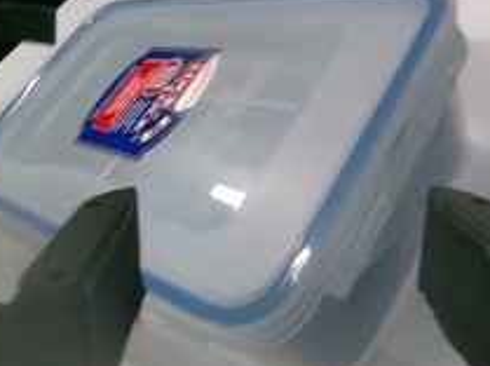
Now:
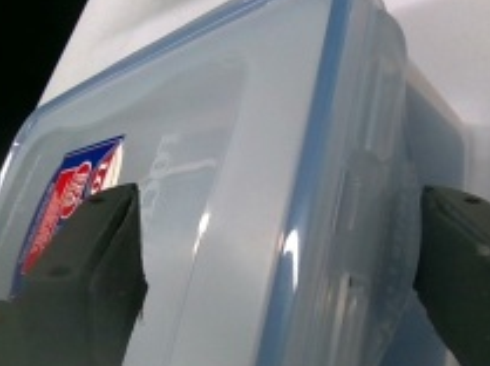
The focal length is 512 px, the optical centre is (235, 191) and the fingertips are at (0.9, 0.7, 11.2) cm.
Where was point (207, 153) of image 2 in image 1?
[289, 98]
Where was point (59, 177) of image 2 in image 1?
[144, 63]
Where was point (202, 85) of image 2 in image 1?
[300, 35]
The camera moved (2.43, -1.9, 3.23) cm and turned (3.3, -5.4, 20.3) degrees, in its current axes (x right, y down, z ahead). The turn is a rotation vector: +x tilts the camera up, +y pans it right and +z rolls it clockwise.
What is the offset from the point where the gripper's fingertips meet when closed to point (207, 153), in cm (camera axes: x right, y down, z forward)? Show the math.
Same point in image 1: (289, 98)
Lens distortion: small
Without the rotation = (289, 98) rotated by (-3.3, 5.4, -20.3) degrees = (306, 105)
Parallax in x = 306 - 207 = 99 px
Pixels from centre = 306 - 235 = 71 px
Depth = (focal length * move right - pixels from centre * move ahead) / parallax = (512 * 2.43 - 71 * 3.23) / 99 = (1244.16 - 229.33) / 99 = 1014.83 / 99 = 10.3 cm
Right of the camera = (x - centre x) * depth / focal length = (207 - 235) * 10.3 / 512 = -0.6 cm
Down from the camera = (y - centre y) * depth / focal length = (153 - 191) * 10.3 / 512 = -0.8 cm
Offset = (right, down, depth) - fingertips = (-0.6, -0.8, 10.3) - (0.9, 0.7, 11.2) = (-1.5, -1.5, -0.9) cm
Between the fingers? maybe
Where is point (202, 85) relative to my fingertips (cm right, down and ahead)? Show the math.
Same point in image 1: (300, 35)
Lens distortion: small
Without the rotation = (300, 35) rotated by (-3.3, 5.4, -20.3) degrees = (294, 43)
Parallax in x = 294 - 202 = 92 px
Pixels from centre = 294 - 235 = 59 px
Depth = (focal length * move right - pixels from centre * move ahead) / parallax = (512 * 2.43 - 59 * 3.23) / 92 = (1244.16 - 190.57) / 92 = 1053.59 / 92 = 11.5 cm
Right of the camera = (x - centre x) * depth / focal length = (202 - 235) * 11.5 / 512 = -0.7 cm
Down from the camera = (y - centre y) * depth / focal length = (85 - 191) * 11.5 / 512 = -2.4 cm
Offset = (right, down, depth) - fingertips = (-0.7, -2.4, 11.5) - (0.9, 0.7, 11.2) = (-1.6, -3.1, 0.3) cm
Between the fingers? no
